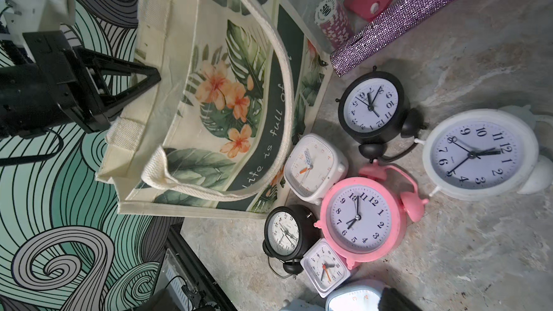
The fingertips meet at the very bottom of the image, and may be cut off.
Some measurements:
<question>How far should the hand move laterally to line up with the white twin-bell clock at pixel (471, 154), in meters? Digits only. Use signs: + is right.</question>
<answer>+0.206</answer>
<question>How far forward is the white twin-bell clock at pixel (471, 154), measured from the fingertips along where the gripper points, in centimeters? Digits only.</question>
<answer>14.8</answer>
